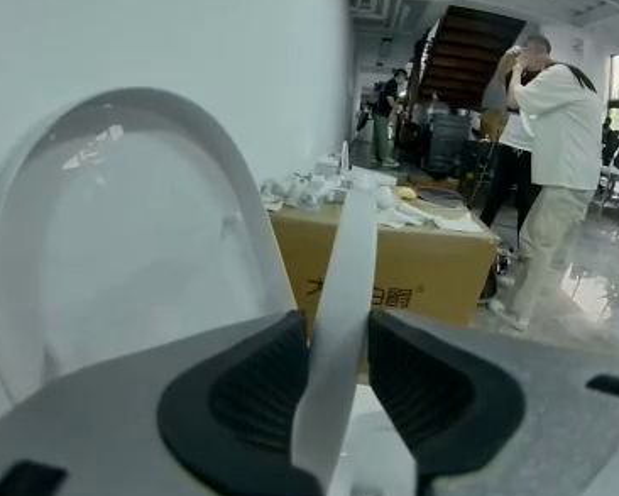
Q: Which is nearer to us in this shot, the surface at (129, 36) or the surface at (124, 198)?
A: the surface at (124, 198)
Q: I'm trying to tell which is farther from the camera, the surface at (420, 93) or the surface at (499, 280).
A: the surface at (420, 93)
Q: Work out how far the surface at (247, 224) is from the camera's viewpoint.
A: around 0.40 meters
